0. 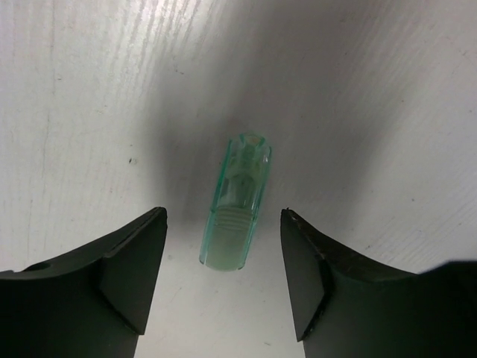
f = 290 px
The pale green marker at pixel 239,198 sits fourteen centimetres from the camera.
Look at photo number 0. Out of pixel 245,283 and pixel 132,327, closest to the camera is pixel 132,327.
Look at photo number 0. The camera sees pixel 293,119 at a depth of thirteen centimetres.
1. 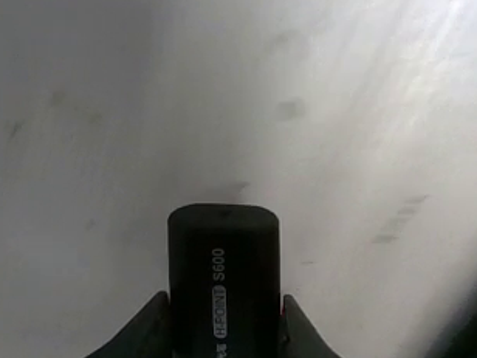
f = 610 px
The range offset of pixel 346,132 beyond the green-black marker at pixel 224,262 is two centimetres.
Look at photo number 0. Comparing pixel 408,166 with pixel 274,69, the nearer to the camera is pixel 274,69.
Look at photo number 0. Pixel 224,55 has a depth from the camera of twelve centimetres.
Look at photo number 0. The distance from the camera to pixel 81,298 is seven centimetres.
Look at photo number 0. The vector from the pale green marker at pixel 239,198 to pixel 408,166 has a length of nine centimetres.
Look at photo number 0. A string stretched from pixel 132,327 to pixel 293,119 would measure eleven centimetres.
